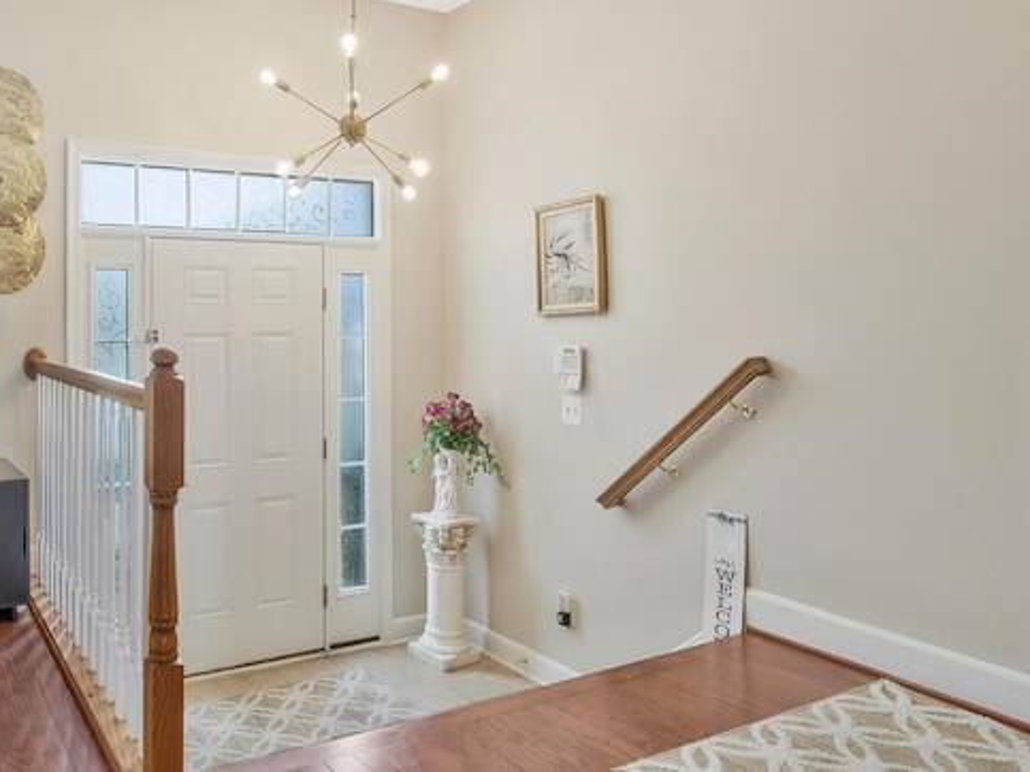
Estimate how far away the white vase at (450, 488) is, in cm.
425.4
